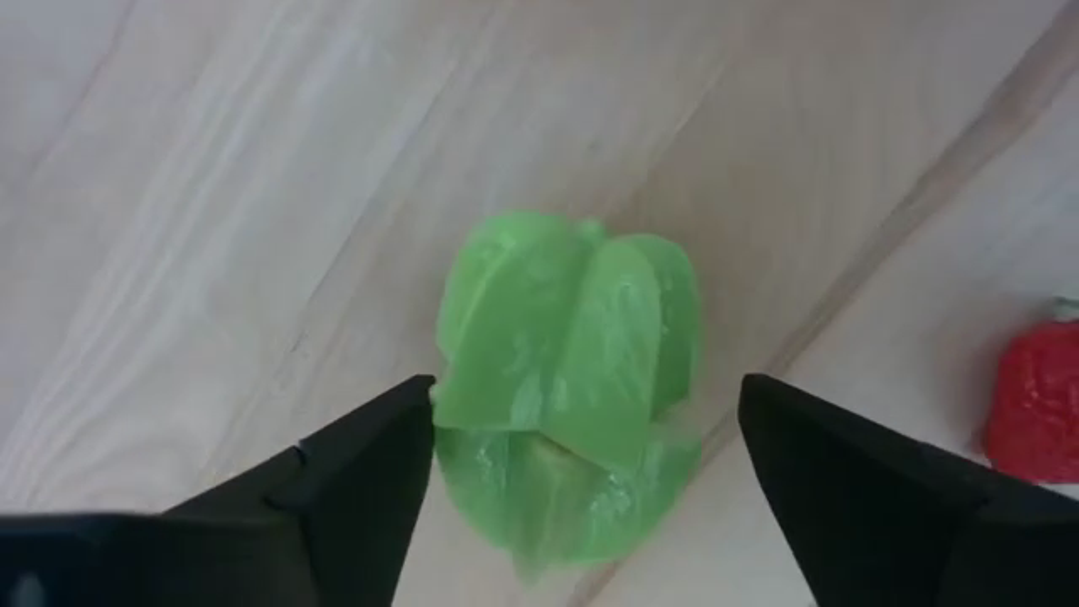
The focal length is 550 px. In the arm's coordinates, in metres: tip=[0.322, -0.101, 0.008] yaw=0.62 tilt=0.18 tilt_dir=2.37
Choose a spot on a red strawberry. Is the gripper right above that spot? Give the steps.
Red strawberry: pixel (1032, 430)
Going straight down, the gripper lands at: (594, 404)
Offset right in the image ≈ 0.082 m
Offset up in the image ≈ -0.003 m
Image right, in the arm's axes = (cos(yaw), sin(yaw)) = (cos(0.62), sin(0.62)) = (0.814, 0.581)
Image up, in the arm's axes = (-sin(yaw), cos(yaw)) = (-0.581, 0.814)
Move = offset right · image right + offset up · image up = 0.082 · (0.814, 0.581) + (-0.003) · (-0.581, 0.814) = (0.068, 0.045) m
Goal = tip + move = (0.322, -0.101) + (0.068, 0.045) = (0.390, -0.056) m
Length of the move = √(0.068² + 0.045²) = 0.082 m
Lined up (within 0.02 m)? 0.082 ≥ 0.02, so no
